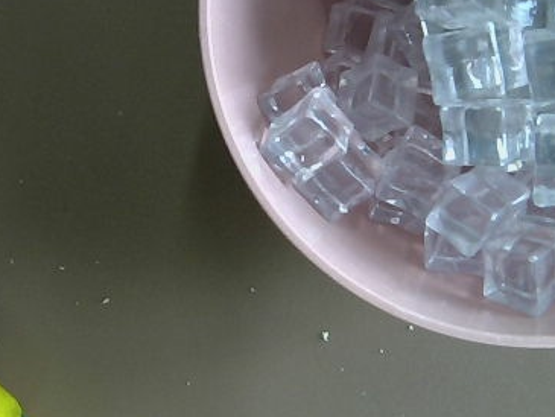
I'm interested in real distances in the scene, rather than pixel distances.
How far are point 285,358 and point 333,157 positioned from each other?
0.369 feet

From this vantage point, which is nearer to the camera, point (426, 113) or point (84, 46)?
point (426, 113)

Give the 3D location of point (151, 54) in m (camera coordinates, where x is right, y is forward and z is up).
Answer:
(-0.056, 0.309, 0.069)

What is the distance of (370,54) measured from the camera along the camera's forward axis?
0.268 m

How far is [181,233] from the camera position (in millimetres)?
315

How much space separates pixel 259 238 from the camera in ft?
1.029

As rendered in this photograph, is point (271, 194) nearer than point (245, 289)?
Yes

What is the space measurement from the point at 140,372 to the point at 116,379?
0.012 metres

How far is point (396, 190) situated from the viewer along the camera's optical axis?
257 mm

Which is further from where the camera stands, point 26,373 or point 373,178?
point 26,373

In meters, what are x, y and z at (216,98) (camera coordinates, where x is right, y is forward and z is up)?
(-0.018, 0.210, 0.033)

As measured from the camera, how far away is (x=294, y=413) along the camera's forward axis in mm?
318

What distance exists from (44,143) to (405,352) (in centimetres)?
18.6

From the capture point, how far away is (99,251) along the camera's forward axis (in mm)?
316

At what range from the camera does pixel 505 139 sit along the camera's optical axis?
8.79 inches

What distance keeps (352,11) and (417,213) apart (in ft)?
0.287

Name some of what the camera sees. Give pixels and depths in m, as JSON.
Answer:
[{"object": "ice bowl", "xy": [228, 99], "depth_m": 0.219}]

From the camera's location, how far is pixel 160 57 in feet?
1.014
